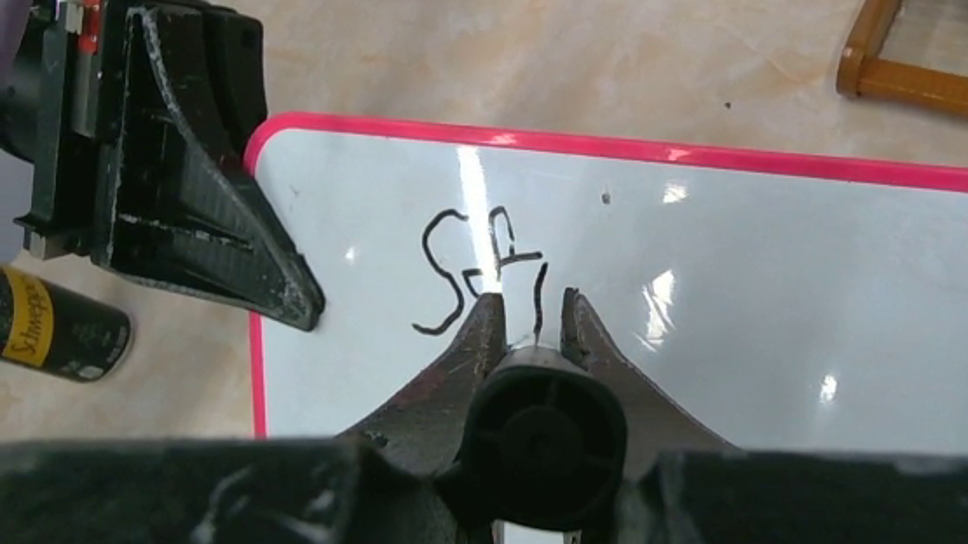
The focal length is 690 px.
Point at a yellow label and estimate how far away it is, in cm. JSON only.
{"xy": [32, 309], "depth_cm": 43.2}
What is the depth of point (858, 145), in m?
0.379
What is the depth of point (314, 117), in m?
0.240
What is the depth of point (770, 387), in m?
0.192
